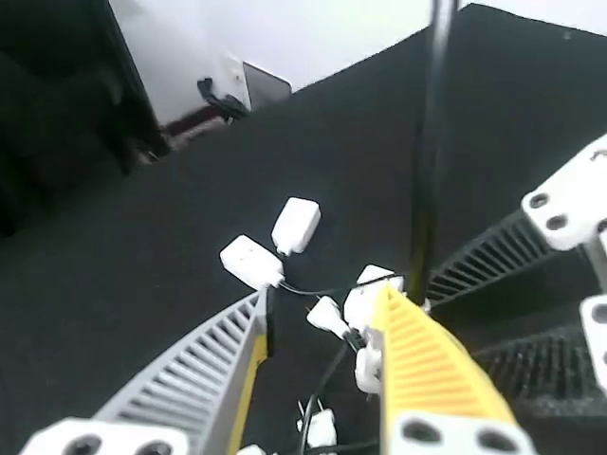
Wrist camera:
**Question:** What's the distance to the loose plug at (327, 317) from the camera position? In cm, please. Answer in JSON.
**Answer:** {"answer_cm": 32.0}

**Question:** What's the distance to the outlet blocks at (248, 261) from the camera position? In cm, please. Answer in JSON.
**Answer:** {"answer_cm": 35.5}

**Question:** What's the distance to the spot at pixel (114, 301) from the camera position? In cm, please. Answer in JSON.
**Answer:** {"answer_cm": 36.7}

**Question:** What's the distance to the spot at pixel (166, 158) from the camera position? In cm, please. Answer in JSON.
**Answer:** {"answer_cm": 48.4}

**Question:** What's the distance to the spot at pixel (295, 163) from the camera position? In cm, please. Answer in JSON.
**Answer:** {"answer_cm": 44.8}

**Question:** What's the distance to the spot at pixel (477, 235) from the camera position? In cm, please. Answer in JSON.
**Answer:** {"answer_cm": 35.8}

